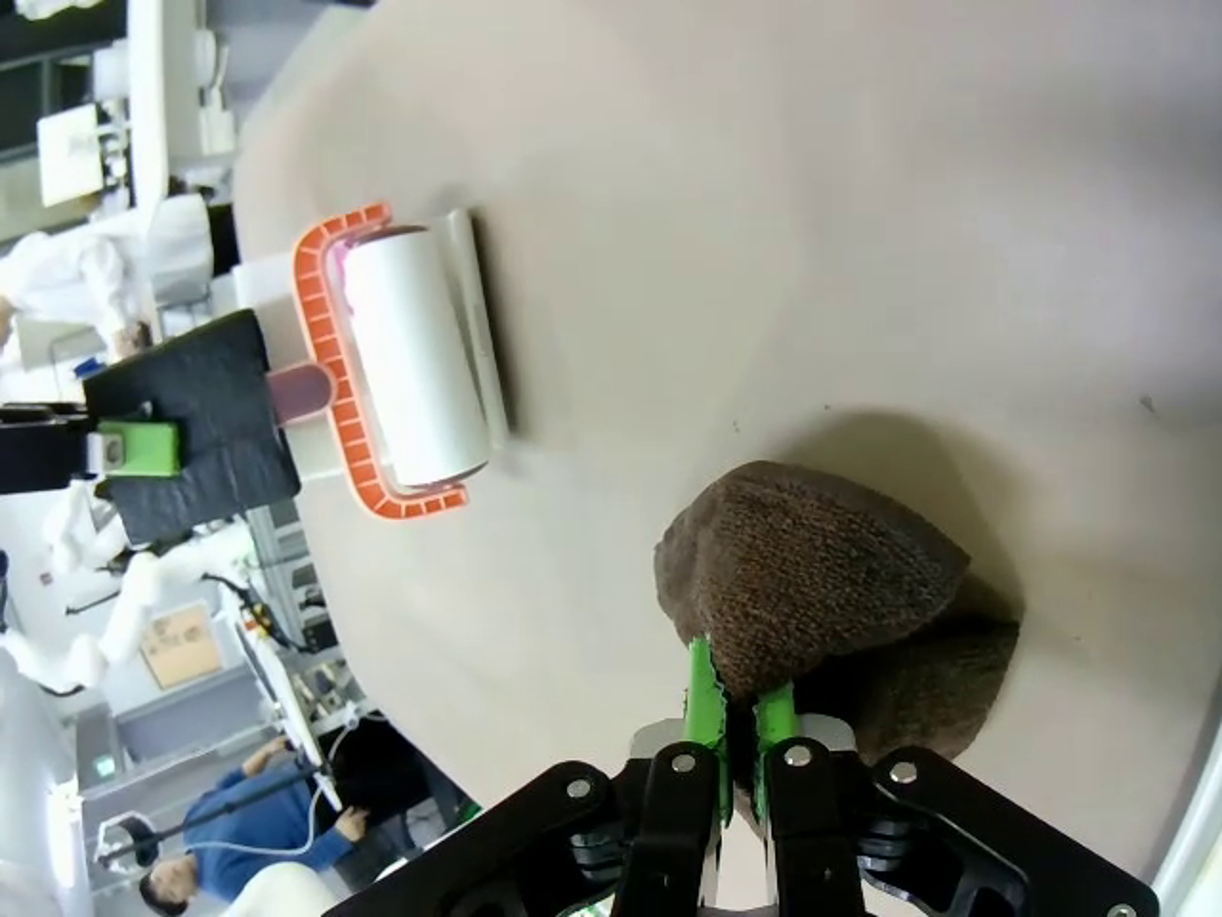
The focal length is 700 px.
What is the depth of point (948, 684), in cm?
14.3
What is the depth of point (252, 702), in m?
4.481
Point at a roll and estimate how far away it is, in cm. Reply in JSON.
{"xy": [396, 291], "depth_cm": 24.4}
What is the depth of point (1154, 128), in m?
0.096
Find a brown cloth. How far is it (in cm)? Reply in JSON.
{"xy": [816, 583], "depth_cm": 13.1}
